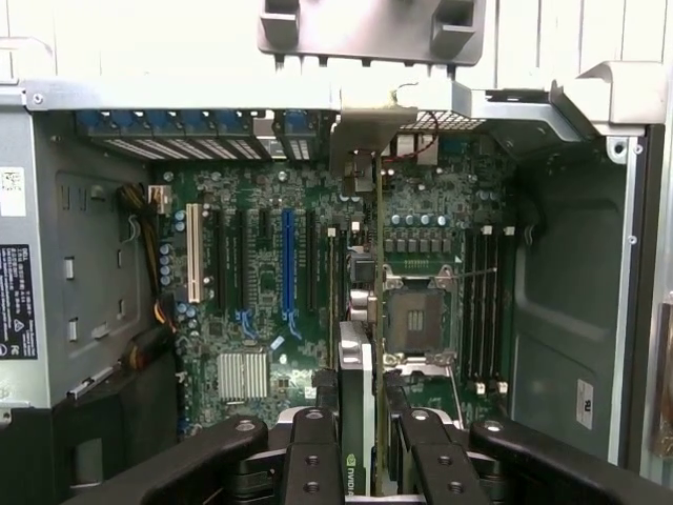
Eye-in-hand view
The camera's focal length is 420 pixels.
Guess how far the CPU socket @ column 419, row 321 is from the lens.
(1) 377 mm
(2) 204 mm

(1) 377 mm

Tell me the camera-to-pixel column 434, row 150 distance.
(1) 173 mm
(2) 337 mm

(2) 337 mm

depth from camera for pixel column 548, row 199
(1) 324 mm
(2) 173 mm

(1) 324 mm

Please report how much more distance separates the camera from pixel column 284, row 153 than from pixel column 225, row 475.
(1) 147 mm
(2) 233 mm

(2) 233 mm

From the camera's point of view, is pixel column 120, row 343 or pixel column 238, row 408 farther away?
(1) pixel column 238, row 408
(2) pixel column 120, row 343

(1) pixel column 238, row 408

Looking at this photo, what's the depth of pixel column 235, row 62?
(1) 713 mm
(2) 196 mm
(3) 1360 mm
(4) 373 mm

(4) 373 mm

